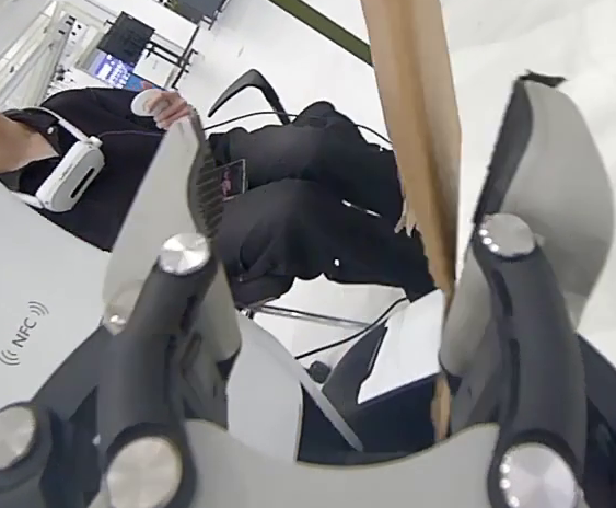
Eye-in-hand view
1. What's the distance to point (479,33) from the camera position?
Estimated at 0.454 m.
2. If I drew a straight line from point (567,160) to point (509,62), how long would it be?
Roughly 0.355 m in a straight line.
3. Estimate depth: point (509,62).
Somewhere near 0.398 m.
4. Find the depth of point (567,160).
That's 0.089 m.
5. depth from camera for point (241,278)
It's roughly 1.053 m from the lens.
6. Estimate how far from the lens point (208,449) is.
Approximately 0.069 m.
